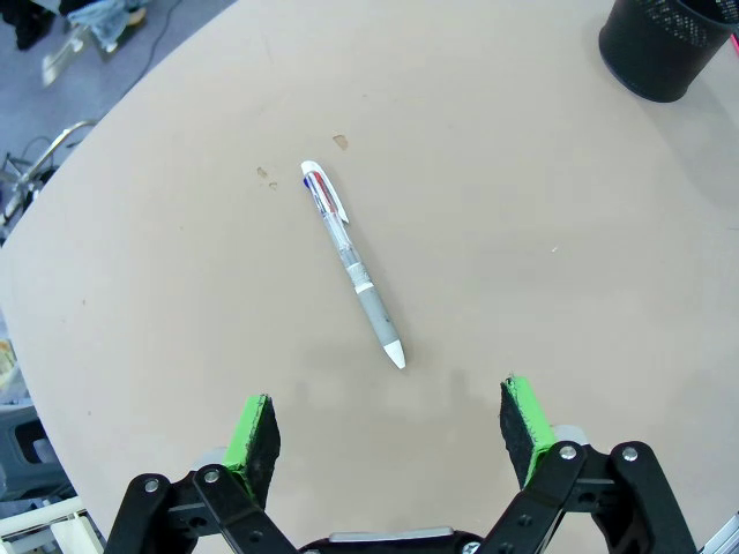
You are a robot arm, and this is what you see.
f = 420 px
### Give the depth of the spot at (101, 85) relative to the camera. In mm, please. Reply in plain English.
I'd say 1422 mm.

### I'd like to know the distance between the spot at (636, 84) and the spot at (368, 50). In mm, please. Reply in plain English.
Just about 193 mm.

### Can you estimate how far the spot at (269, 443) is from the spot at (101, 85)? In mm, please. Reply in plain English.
Around 1955 mm.

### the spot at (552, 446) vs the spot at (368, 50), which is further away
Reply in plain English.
Probably the spot at (368, 50).

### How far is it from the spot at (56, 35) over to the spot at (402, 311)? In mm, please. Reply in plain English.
About 2650 mm apart.

